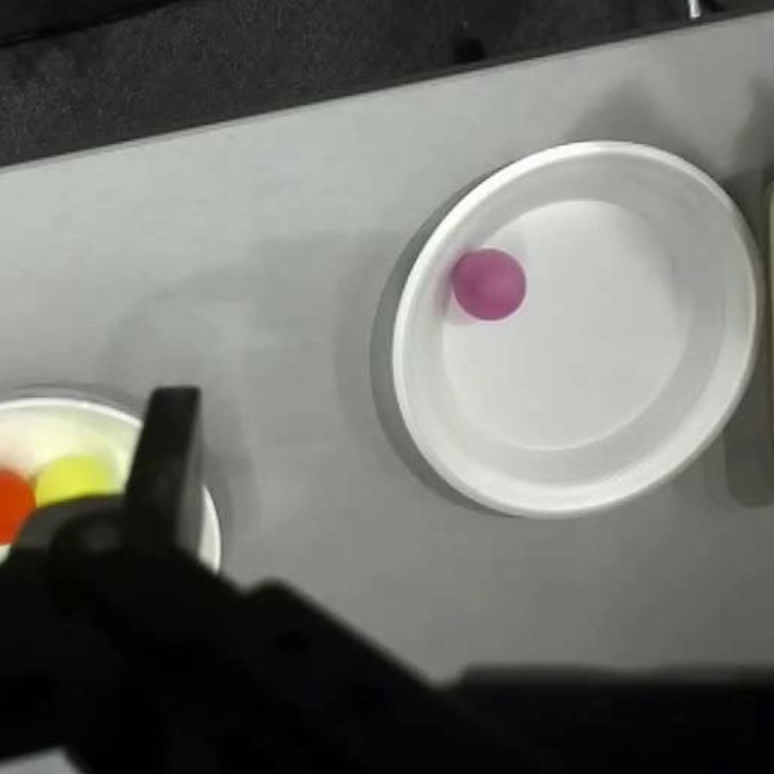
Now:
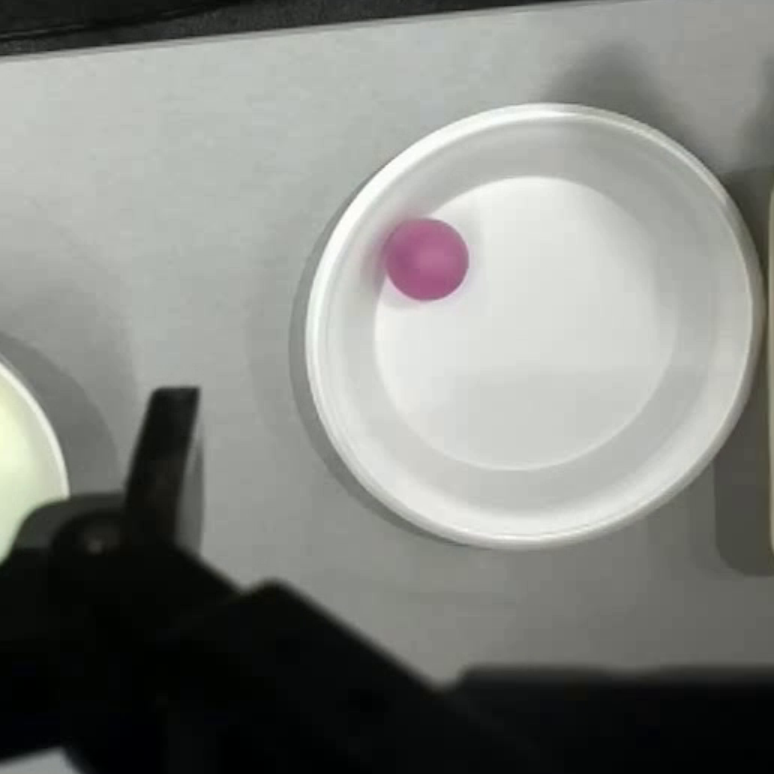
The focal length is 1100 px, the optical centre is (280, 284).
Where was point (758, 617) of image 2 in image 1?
[762, 539]
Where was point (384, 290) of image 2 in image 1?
[451, 313]
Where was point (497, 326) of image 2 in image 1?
[544, 329]
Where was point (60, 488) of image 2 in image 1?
[207, 525]
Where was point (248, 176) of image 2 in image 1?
[327, 227]
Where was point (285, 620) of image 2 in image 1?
on the gripper
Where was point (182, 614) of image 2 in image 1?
on the gripper
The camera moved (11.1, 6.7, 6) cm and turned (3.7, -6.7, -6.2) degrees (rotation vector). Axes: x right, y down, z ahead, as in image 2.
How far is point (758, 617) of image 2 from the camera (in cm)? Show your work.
Match in image 1: (762, 539)
Lens distortion: small
Corrected for the turn = (762, 539) rotated by (-3.7, 6.7, 6.2) degrees = (898, 695)
Shift in x = 898 - 758 = 140 px
Pixels from centre = 898 - 280 = 618 px
Depth = (focal length * move right - pixels from centre * move ahead) / shift = (1100 * 11.1 - 618 * 6) / 140 = (12210 - 3708) / 140 = 8502 / 140 = 60.7 cm
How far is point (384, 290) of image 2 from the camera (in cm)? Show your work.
Match in image 1: (451, 313)
Lens distortion: small
Corrected for the turn = (451, 313) rotated by (-3.7, 6.7, 6.2) degrees = (578, 412)
Shift in x = 578 - 384 = 194 px
Pixels from centre = 578 - 280 = 298 px
Depth = (focal length * move right - pixels from centre * move ahead) / shift = (1100 * 11.1 - 298 * 6) / 194 = (12210 - 1788) / 194 = 10422 / 194 = 53.7 cm
